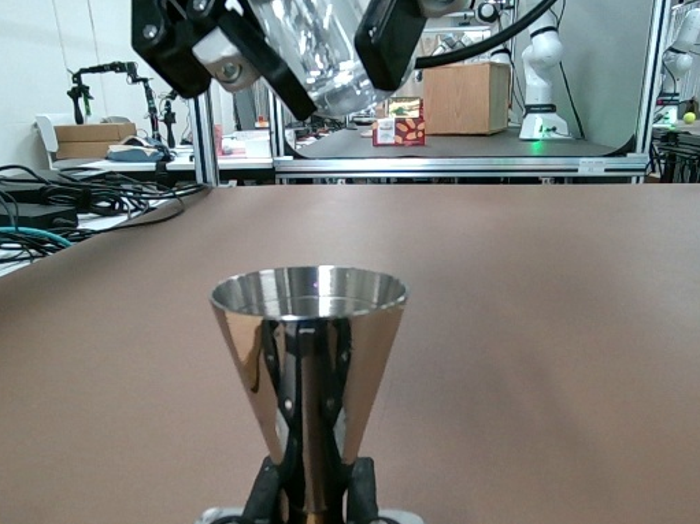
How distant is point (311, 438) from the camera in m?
0.116

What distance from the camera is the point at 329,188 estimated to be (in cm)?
120.7

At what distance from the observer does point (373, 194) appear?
3.554 ft

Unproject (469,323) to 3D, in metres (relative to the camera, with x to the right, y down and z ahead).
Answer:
(0.099, 0.052, 0.441)

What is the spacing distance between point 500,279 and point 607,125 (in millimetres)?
1756

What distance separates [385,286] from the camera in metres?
0.136

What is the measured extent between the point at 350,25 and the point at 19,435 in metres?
0.289

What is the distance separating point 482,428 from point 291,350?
8.75 inches

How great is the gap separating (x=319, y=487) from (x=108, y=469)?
196 mm

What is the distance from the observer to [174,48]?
0.929 ft

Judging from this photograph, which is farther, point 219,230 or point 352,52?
point 219,230

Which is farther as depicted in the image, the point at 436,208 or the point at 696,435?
the point at 436,208

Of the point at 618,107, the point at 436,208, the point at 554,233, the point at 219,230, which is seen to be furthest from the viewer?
the point at 618,107

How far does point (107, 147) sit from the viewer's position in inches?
89.06

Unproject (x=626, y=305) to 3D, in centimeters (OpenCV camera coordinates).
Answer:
(24.7, 3.9, 46.9)

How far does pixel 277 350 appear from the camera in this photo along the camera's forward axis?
10.6cm

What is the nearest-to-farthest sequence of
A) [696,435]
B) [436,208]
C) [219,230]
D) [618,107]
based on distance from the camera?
[696,435], [219,230], [436,208], [618,107]

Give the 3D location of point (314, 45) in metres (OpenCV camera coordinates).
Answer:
(-0.018, -0.106, 0.266)

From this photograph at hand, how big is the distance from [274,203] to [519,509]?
2.775 feet

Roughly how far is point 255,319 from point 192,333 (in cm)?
35.4

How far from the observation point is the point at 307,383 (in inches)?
4.28

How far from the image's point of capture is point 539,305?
475mm

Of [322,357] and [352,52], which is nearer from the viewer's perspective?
[322,357]
